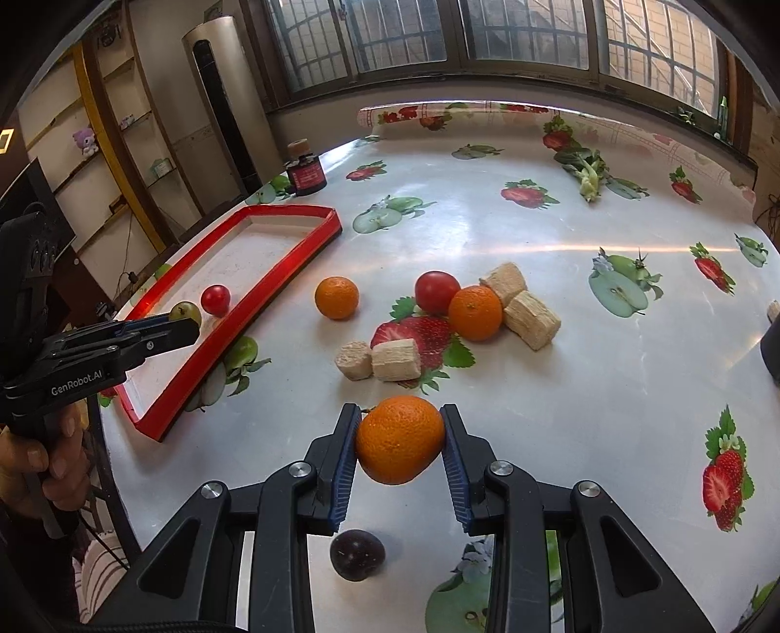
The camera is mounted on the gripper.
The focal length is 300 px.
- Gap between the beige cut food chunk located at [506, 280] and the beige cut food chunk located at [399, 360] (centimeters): 6.4
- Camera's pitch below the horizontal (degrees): 47
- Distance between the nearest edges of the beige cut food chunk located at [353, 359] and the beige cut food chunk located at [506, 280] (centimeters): 8.8
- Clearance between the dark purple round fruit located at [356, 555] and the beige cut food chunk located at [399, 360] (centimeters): 9.3
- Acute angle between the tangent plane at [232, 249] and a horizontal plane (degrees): 1
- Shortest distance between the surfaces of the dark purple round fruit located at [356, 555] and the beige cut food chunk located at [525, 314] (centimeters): 14.8
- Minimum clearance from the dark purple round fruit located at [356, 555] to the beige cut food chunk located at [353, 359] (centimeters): 9.8
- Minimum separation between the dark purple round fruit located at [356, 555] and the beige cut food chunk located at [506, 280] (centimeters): 16.3
